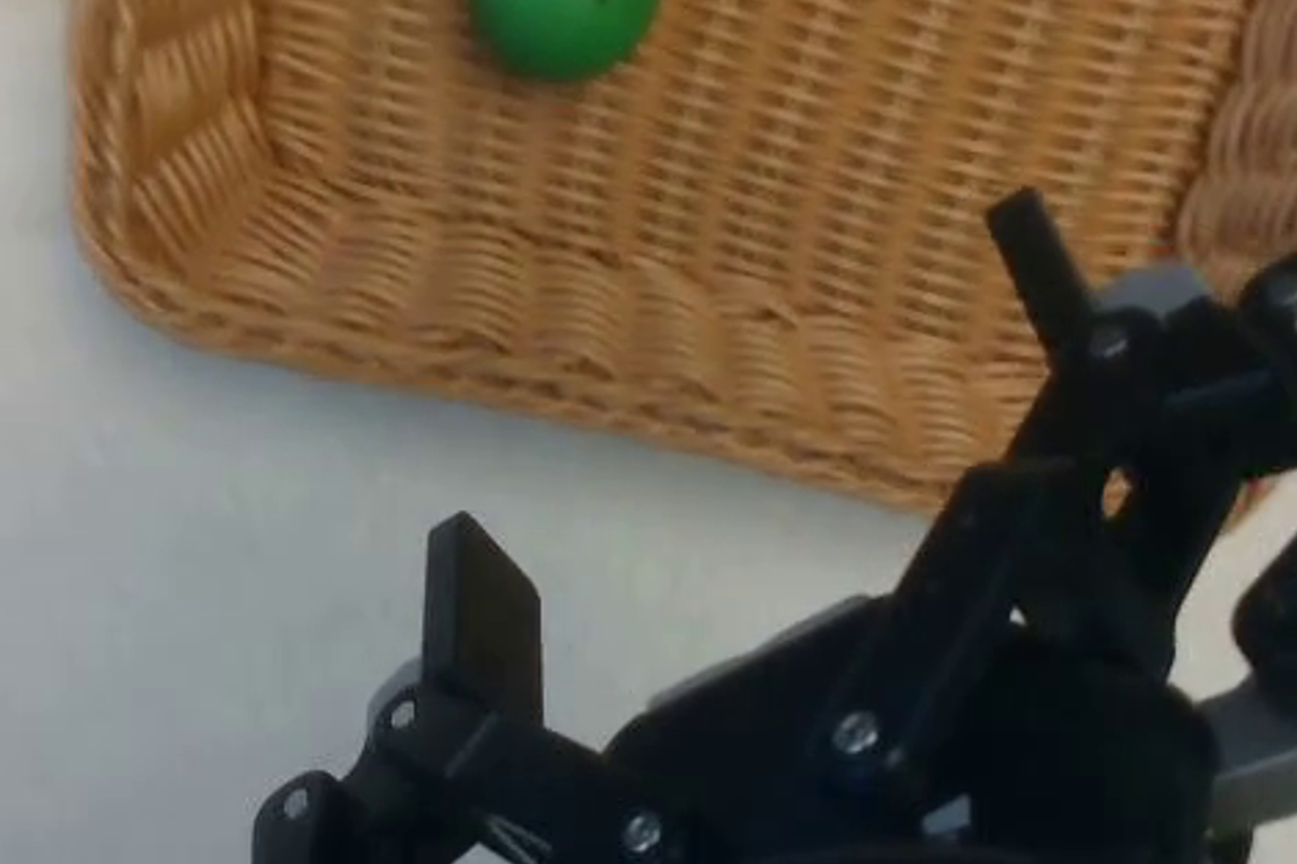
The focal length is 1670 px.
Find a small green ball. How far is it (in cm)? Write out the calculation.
Pixel: (564, 6)
Endpoints: (470, 8), (655, 8)
Apparent size = 655 - 470 = 185 px
Physical size ≈ 4.1 cm
Distance from the camera = focal length × physical size / apparent size = 1670 × 4.1 / 185 = 37.0 cm
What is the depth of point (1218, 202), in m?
0.412
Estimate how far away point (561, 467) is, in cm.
46.5
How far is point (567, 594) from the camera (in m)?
0.481
